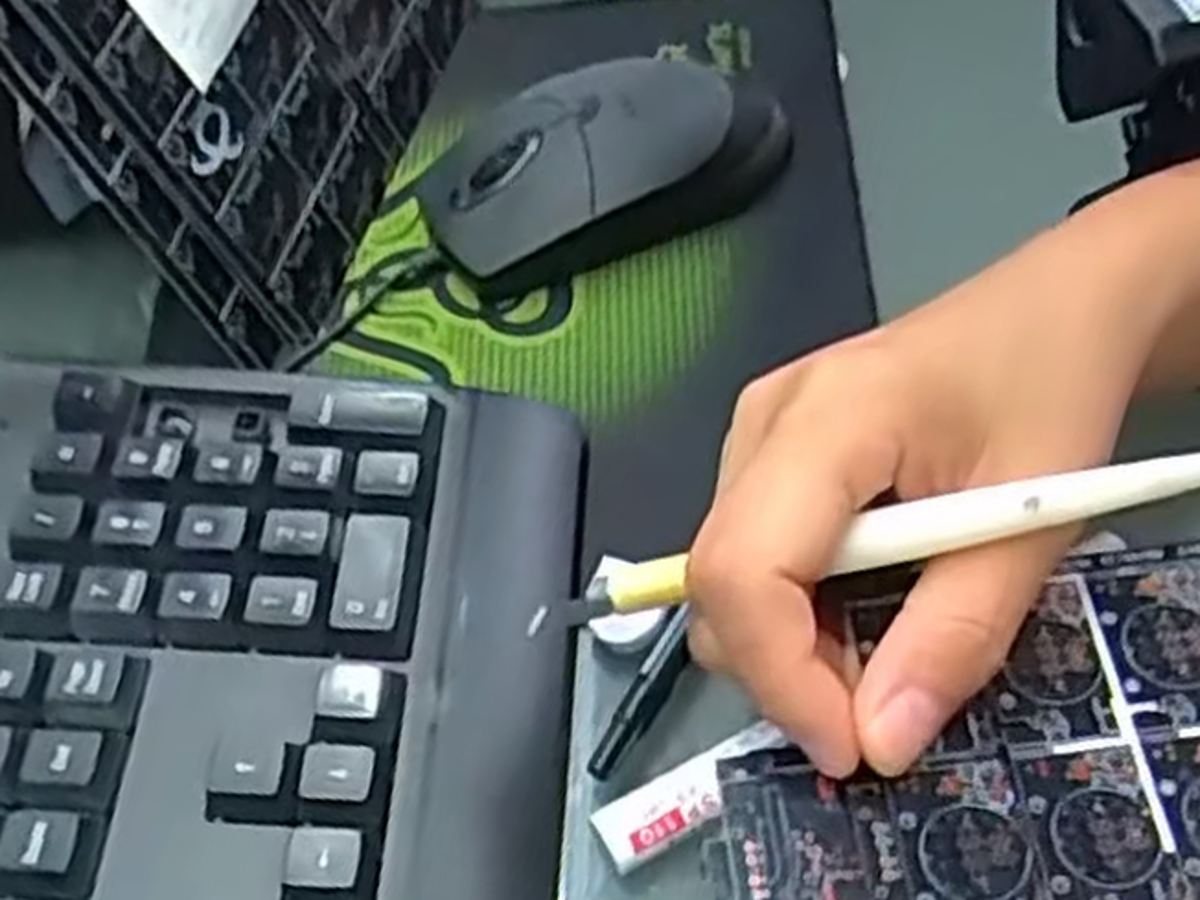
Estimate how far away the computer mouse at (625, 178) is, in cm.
41.4
